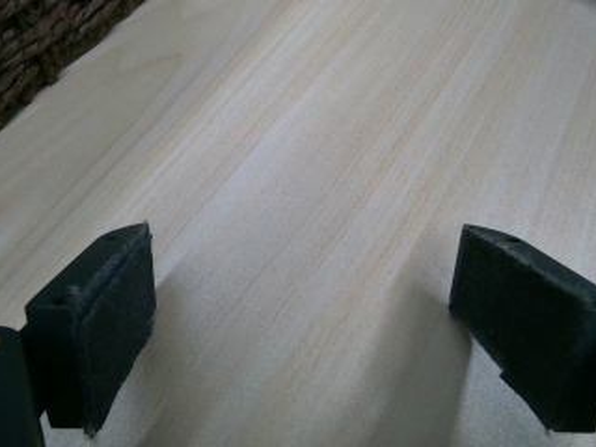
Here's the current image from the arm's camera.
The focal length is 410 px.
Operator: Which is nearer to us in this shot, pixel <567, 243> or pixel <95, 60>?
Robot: pixel <567, 243>
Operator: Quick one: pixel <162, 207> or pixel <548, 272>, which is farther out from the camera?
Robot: pixel <162, 207>
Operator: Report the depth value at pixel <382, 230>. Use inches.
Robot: 4.6 inches
